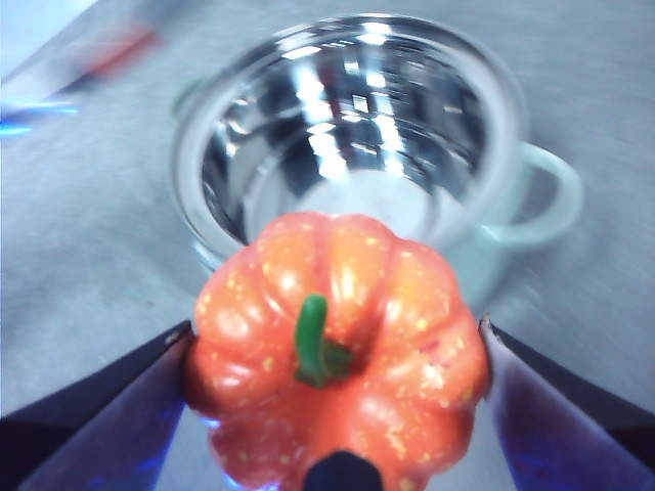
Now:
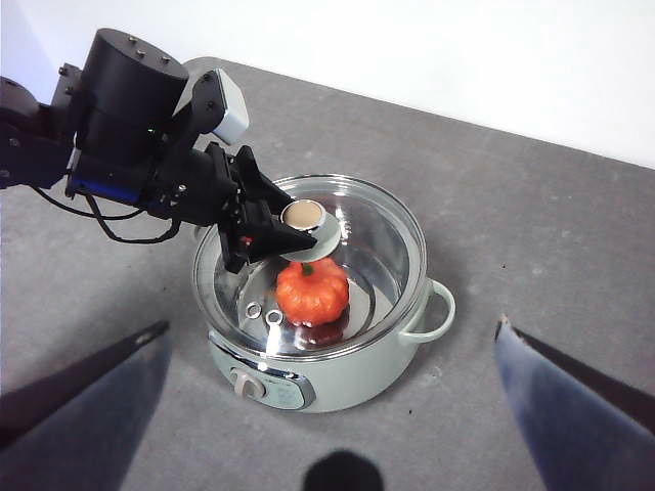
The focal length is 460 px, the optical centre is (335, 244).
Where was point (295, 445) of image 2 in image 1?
hidden
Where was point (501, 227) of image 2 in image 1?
[617, 82]
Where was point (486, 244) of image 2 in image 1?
[595, 108]
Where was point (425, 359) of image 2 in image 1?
[512, 276]
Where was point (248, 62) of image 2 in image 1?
out of view
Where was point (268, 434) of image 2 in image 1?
hidden
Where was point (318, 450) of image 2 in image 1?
hidden
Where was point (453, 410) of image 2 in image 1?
[561, 347]
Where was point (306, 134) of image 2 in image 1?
out of view
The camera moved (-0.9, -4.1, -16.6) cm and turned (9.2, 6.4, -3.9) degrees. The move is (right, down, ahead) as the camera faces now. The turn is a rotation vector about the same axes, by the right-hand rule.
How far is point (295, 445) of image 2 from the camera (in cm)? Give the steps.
Match in image 1: hidden, so can't triangulate
Depth by eye ≈ 48.4 cm
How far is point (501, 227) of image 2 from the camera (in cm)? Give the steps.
Match in image 1: (617, 82)
Lens distortion: small
Without the rotation = (617, 82) rotated by (-9.2, -6.4, 3.9) degrees = (549, 184)
Parallax in x = 549 − 501 = 48 px
Pixels from centre = 549 − 335 = 214 px
Depth = (focal length × move right − pixels from centre × move ahead) ÷ parallax = (460 × (-0.9) − 214 × (-16.6)) ÷ 48 = (-414 − (-3552.4)) ÷ 48 = 3138.4 ÷ 48 = 65.4 cm
